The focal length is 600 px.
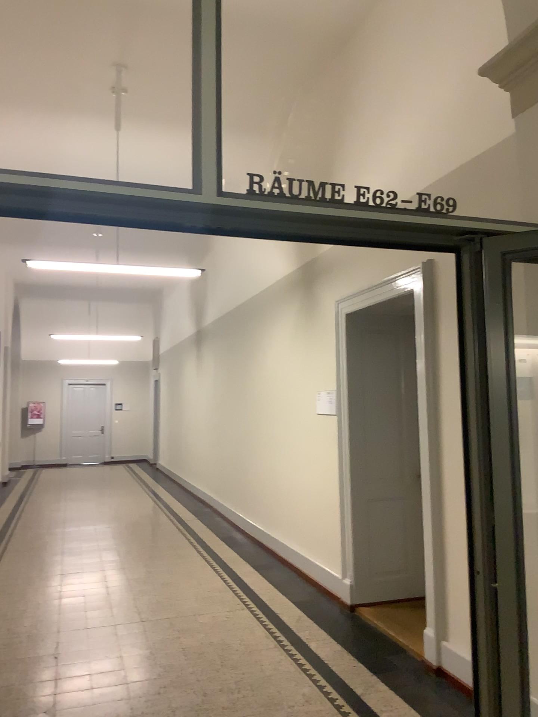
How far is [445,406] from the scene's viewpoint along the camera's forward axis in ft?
11.9

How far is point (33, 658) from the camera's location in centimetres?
378

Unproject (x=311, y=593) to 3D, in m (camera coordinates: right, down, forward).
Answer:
(0.36, 2.03, 4.97)

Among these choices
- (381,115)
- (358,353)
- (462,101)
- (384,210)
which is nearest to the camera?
(384,210)

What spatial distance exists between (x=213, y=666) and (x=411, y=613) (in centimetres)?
161

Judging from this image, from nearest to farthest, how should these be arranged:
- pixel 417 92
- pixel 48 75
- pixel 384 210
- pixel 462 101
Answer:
pixel 48 75 < pixel 384 210 < pixel 462 101 < pixel 417 92

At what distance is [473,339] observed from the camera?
179cm

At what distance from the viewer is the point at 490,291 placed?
1.76m

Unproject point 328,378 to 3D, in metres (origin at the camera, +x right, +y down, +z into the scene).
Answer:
(0.49, 0.22, 4.88)

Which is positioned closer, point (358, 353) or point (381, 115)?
point (381, 115)

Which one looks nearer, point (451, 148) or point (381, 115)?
point (451, 148)

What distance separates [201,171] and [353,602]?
400cm

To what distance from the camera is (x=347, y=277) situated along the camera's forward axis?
4.74 meters

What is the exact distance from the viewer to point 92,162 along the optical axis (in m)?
1.53

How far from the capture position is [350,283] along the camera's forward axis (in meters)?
4.70

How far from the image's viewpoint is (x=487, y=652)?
5.37 ft

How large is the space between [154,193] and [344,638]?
356 cm

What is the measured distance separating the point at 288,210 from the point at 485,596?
1218 millimetres

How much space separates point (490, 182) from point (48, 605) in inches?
173

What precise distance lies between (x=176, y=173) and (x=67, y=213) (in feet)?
1.00

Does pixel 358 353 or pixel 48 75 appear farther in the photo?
pixel 358 353

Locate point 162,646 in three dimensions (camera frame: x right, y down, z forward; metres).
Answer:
(-0.70, 1.96, 3.93)

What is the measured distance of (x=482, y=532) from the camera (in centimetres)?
175
